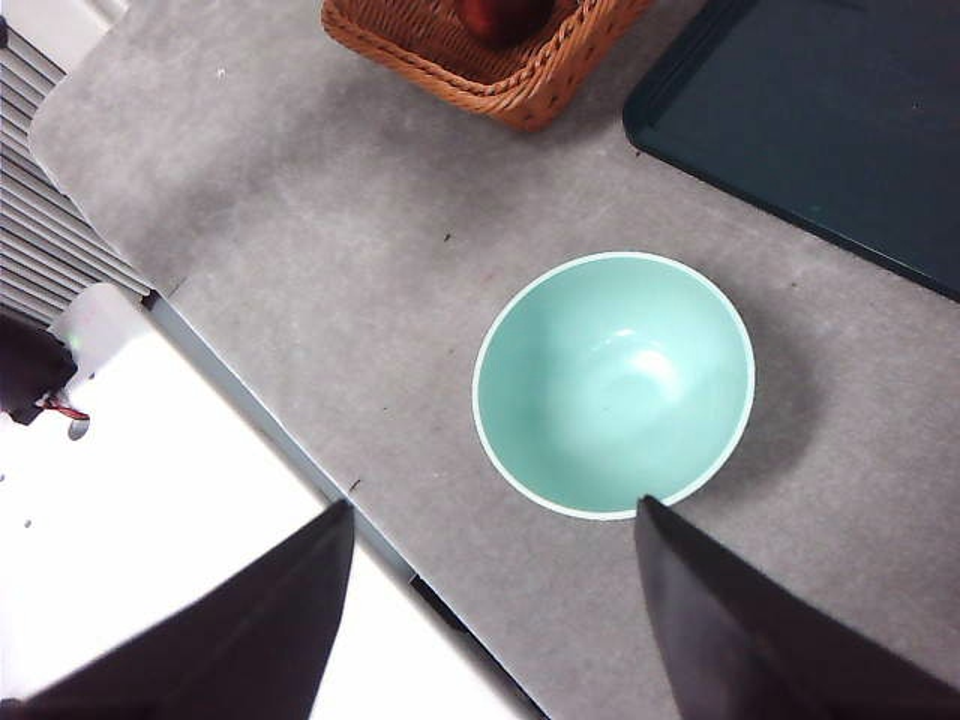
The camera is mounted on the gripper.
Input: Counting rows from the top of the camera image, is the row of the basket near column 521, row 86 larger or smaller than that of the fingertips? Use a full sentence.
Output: The row number is smaller for the basket near column 521, row 86.
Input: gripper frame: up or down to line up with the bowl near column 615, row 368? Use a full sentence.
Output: To aim directly at the bowl near column 615, row 368, the end effector must shift, in its own frame, down.
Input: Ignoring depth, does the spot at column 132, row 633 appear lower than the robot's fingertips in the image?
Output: Yes.
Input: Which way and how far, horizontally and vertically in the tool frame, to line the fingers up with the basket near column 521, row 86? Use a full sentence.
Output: To center the basket near column 521, row 86 on the tool axis, the gripper moves 1.5 cm to the right and 7.6 cm up.
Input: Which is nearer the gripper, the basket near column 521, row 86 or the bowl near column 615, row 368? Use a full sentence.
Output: For the bowl versus the basket, the item nearer the tool tip is the bowl.
